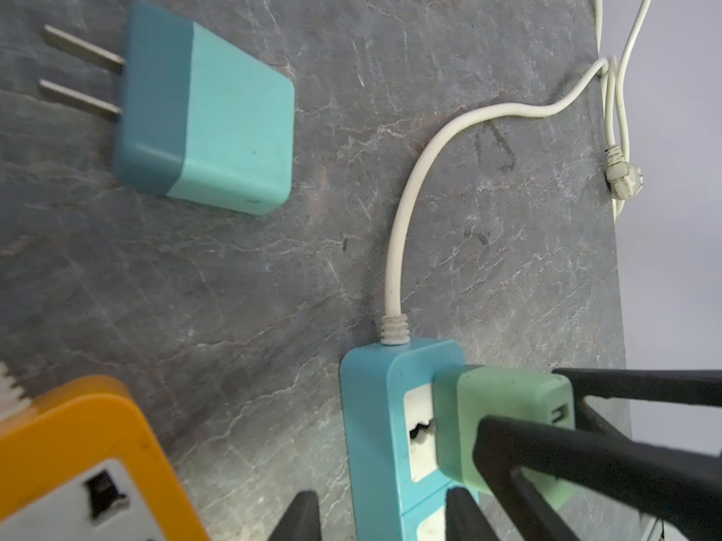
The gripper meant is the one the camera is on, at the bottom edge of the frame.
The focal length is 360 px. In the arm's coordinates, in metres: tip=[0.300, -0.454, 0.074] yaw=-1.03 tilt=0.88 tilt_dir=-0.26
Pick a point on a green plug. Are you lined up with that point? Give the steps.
Green plug: pixel (506, 393)
Going straight down, the gripper lands at: (278, 464)
Gap right in the picture ≈ 0.050 m
Gap up in the picture ≈ 0.026 m
Picture right, in the arm's axes = (cos(yaw), sin(yaw)) = (cos(-1.03), sin(-1.03)) = (0.515, -0.857)
Picture up, in the arm's axes = (-sin(yaw), cos(yaw)) = (0.857, 0.515)
Move = gap right × picture right + gap up × picture up = 0.050 × (0.515, -0.857) + 0.026 × (0.857, 0.515) = (0.048, -0.029) m
New position = tip + move = (0.300, -0.454) + (0.048, -0.029) = (0.348, -0.483) m
Distance to move = √(0.048² + (-0.029)²) = 0.056 m
Lined up (within 0.02 m)? 0.056 ≥ 0.02, so no
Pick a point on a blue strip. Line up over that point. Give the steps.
Blue strip: pixel (373, 463)
Going straight down, the gripper lands at: (278, 464)
Gap right in the picture ≈ 0.031 m
Gap up in the picture ≈ -0.002 m
Picture right, in the arm's axes = (cos(yaw), sin(yaw)) = (cos(-1.03), sin(-1.03)) = (0.515, -0.857)
Picture up, in the arm's axes = (-sin(yaw), cos(yaw)) = (0.857, 0.515)
Move = gap right × picture right + gap up × picture up = 0.031 × (0.515, -0.857) + (-0.002) × (0.857, 0.515) = (0.014, -0.028) m
New position = tip + move = (0.300, -0.454) + (0.014, -0.028) = (0.314, -0.482) m
Distance to move = √(0.014² + (-0.028)²) = 0.031 m
Lined up to begin with (within 0.02 m)? 0.031 ≥ 0.02, so no
